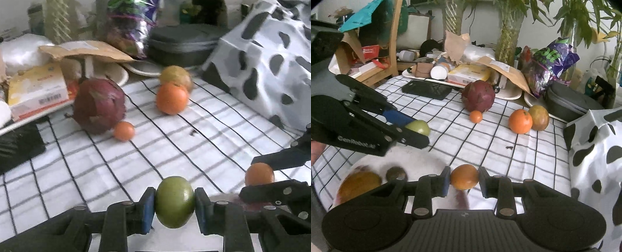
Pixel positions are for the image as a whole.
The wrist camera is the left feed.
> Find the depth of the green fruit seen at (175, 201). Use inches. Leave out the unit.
5.2
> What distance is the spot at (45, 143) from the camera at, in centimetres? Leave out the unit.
28.7
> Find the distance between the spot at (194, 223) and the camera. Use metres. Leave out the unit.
0.192
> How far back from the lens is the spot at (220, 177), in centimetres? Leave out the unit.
25.5
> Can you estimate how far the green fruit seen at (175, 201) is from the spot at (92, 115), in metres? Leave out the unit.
0.176
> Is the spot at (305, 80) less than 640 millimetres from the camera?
Yes
